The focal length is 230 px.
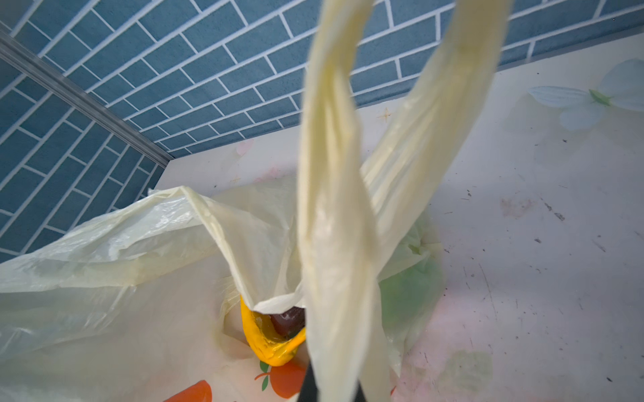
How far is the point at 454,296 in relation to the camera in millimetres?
235

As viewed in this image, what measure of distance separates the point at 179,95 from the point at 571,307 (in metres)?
0.716

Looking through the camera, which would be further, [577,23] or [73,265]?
[577,23]

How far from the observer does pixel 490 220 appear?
0.832 ft

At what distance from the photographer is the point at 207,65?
17.51 inches

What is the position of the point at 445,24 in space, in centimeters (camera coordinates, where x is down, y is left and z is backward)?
(-25.8, -17.4, -33.4)

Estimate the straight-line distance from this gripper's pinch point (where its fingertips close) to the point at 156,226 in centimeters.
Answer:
14.3

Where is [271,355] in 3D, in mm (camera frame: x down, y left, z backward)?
(127, 52, -211)

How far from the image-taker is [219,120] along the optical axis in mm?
568

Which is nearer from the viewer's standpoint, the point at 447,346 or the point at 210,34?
the point at 447,346

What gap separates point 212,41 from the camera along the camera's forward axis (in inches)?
15.87

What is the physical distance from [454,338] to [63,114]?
88.1cm

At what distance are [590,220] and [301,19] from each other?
0.436 m

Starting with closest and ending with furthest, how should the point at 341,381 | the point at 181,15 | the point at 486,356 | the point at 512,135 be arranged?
the point at 341,381
the point at 486,356
the point at 512,135
the point at 181,15

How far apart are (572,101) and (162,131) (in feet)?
2.782

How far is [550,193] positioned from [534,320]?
12.9cm

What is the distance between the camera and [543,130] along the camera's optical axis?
276mm

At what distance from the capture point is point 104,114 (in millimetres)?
589

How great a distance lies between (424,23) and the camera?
33.8 cm

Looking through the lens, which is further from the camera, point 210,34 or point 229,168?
point 229,168

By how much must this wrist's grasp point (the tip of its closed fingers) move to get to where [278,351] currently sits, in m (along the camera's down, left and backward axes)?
(0.073, 0.045, -0.117)

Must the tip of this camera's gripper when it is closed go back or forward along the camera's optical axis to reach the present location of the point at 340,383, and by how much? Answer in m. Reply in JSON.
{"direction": "back", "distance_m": 0.029}

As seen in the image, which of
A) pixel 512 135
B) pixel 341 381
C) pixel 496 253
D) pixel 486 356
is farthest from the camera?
pixel 512 135

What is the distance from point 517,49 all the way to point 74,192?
3.095 ft

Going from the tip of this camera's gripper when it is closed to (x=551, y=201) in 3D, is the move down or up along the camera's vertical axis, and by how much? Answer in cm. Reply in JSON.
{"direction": "up", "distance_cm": 6.0}

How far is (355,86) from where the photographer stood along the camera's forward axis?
0.438m

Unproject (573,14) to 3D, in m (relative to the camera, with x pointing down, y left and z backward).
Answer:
(-0.249, -0.330, -0.305)
